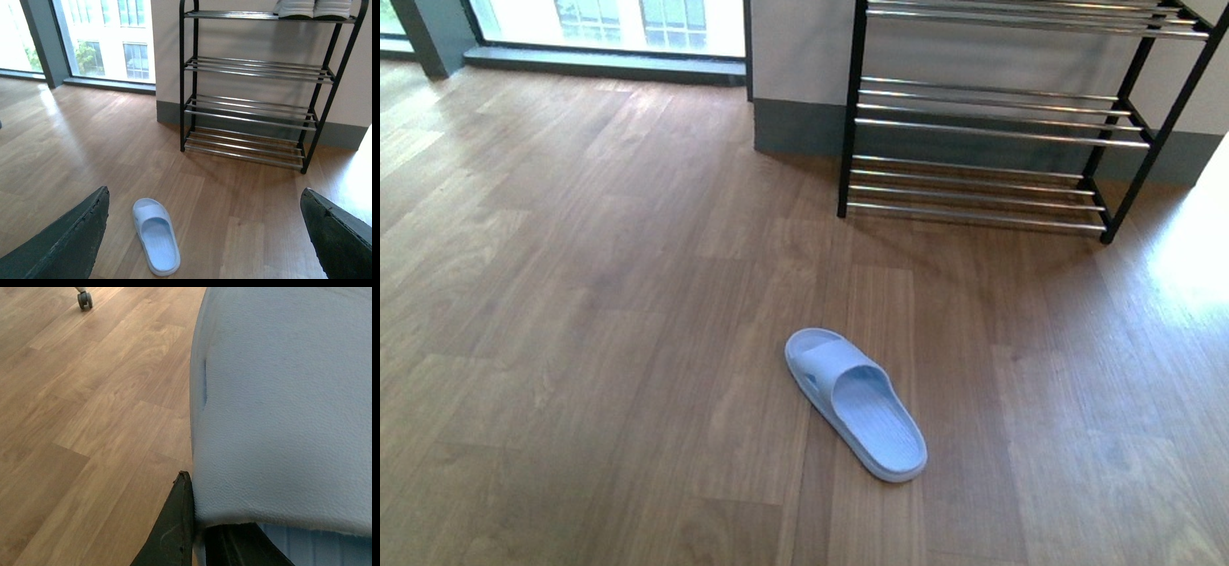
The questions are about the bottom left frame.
Question: Estimate, in the real 3D scene, the distance from the pale blue slipper at 299,385 to point 312,398.
Answer: 0.2 inches

Question: Compute the depth difference, point 54,384 minus the pale blue slipper at 299,385.
(A) 39.5 inches
(B) 27.1 inches
Answer: B

Question: How far does point 127,298 lie from the point of view of this shot?
(A) 40.6 inches
(B) 11.8 inches
(C) 75.3 inches
(D) 21.9 inches
Answer: A

Question: How far is point 111,324 from point 127,298?
(A) 2.2 inches
(B) 3.8 inches
(C) 6.6 inches
(D) 1.3 inches
Answer: C

Question: Checking: how far is point 256,559 from my camera right now?
(A) 4.5 inches
(B) 8.4 inches
(C) 2.4 inches
(D) 1.3 inches
Answer: C

Question: From the camera, how far is point 45,440?
(A) 12.3 inches
(B) 52.7 inches
(C) 109.1 inches
(D) 25.5 inches
Answer: D

Question: Which is farther from the spot the photo was taken from, point 312,398 or point 13,351?
(A) point 13,351
(B) point 312,398
Answer: A

Question: Could you work out the distance between point 54,384 and point 256,559?
(A) 6.8 inches
(B) 3.2 inches
(C) 31.7 inches
(D) 14.7 inches
Answer: C

